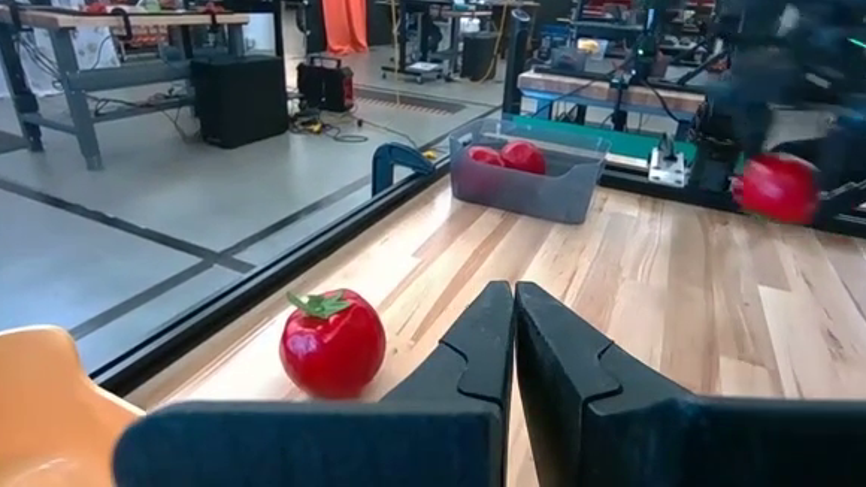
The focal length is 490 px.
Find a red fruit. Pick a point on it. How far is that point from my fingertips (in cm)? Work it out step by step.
Where the fingertips would meet: at (516, 306), depth: about 11.0 cm
Red fruit: at (335, 336), depth: about 29.2 cm
Forward = object depth - fingertip depth = 29.2 - 11.0 = 18.2 cm
Right of the fingertips: about -9.3 cm
Down from the fingertips: about 5.0 cm
Straight-line distance = sqrt(forward^2 + right^2 + down^2) = sqrt(18.2^2 + (-9.3)^2 + 5.0^2) = 21.0 cm
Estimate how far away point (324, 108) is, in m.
4.583
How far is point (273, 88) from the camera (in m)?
3.717
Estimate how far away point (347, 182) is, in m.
3.070
